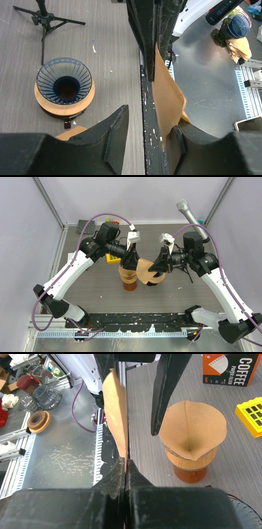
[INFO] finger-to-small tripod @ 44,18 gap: 41.1 centimeters
